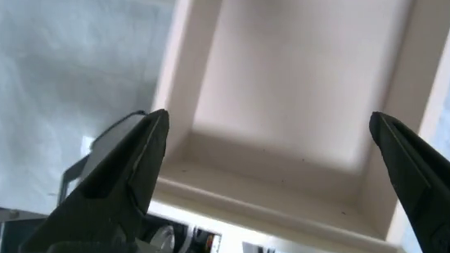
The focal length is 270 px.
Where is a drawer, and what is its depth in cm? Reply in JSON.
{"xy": [299, 53], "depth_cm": 47.9}
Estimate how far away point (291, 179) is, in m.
0.484
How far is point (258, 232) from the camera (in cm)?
30.5
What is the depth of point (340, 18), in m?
0.462
